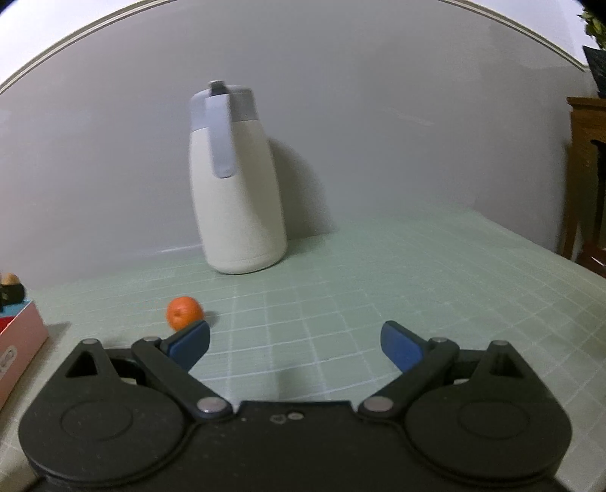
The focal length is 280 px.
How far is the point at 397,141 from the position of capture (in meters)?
0.46

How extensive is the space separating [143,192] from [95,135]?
0.530 feet

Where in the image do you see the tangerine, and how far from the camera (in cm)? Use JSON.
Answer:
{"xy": [184, 312], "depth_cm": 25.2}

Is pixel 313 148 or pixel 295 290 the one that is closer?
pixel 295 290

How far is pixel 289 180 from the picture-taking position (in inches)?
18.42

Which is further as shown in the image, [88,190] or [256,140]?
[88,190]

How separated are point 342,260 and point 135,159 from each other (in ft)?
1.30

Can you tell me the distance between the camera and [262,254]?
37.8 centimetres

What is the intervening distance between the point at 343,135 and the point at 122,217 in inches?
16.99

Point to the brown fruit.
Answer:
(10,279)

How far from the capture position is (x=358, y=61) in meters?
0.40

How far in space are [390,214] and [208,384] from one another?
438mm

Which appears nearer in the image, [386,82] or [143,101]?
[143,101]

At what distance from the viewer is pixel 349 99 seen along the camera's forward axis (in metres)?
0.43

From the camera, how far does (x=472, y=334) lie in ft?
0.67

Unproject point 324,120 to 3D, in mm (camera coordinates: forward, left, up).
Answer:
(439, -48, 234)

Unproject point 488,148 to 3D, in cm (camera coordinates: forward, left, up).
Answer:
(48.6, -42.7, 24.3)

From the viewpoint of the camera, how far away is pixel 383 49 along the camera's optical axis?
398 millimetres

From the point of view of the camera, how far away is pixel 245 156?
0.33 metres

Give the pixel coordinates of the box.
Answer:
(19,341)

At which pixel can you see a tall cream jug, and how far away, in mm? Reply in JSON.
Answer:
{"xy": [237, 189], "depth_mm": 337}
